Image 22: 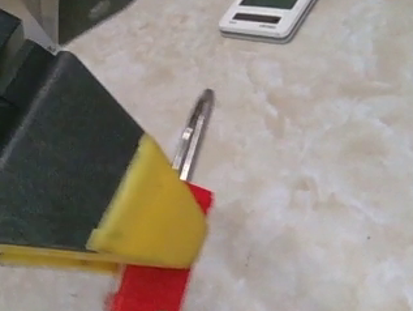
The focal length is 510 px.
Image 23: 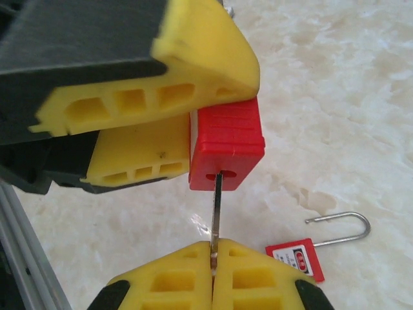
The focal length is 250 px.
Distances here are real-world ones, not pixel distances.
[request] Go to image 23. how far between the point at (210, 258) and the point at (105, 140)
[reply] 6.4 centimetres.
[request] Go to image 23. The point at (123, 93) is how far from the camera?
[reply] 6.8 centimetres.
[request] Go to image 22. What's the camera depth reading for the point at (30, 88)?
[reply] 14.0 centimetres.
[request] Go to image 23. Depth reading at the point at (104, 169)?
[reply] 10.2 centimetres.
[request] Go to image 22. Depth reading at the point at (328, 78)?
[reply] 44.0 centimetres.
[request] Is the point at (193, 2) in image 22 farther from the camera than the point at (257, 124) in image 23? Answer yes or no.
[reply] Yes.
